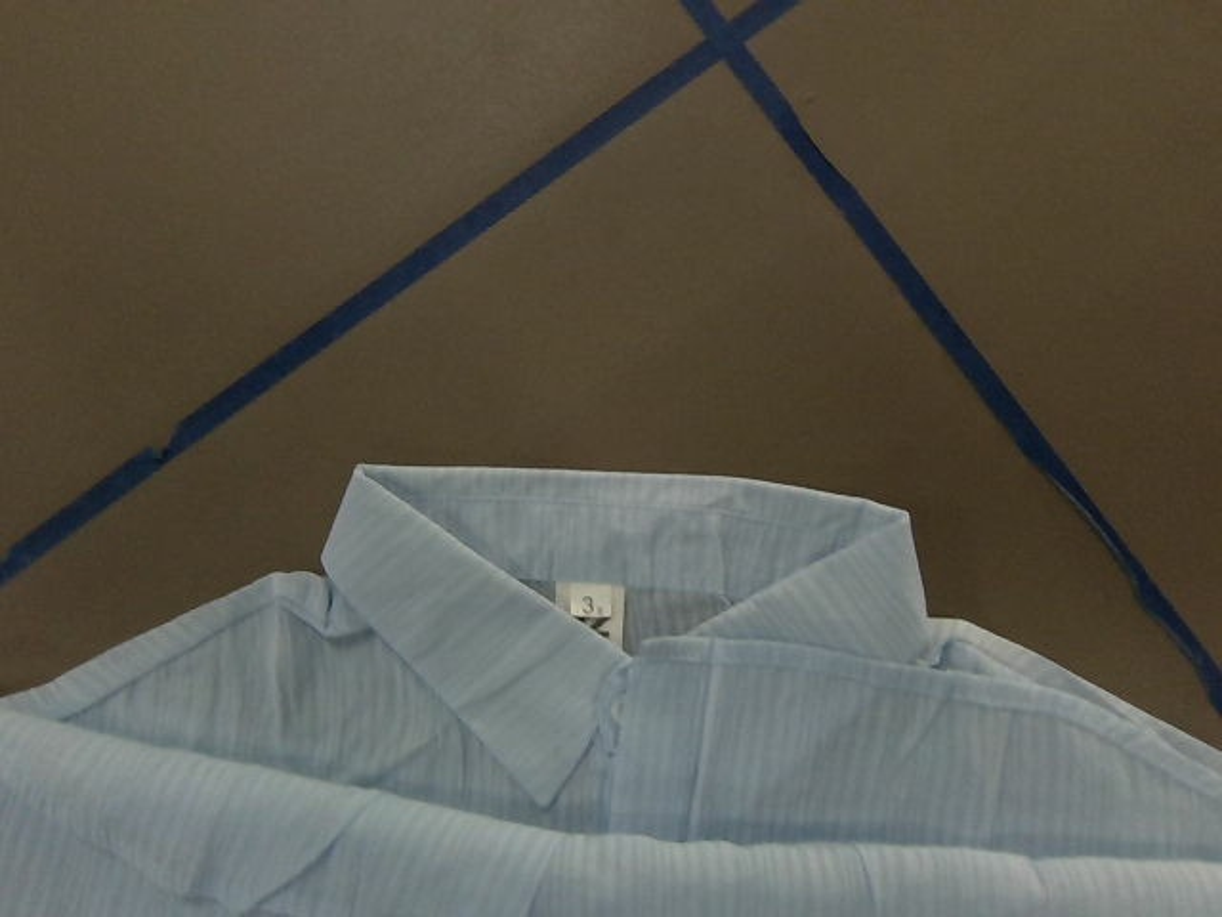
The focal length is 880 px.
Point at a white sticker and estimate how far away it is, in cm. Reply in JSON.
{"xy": [596, 602], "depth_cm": 32.0}
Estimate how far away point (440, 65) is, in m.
0.34
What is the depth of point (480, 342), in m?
0.33
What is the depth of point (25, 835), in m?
0.32
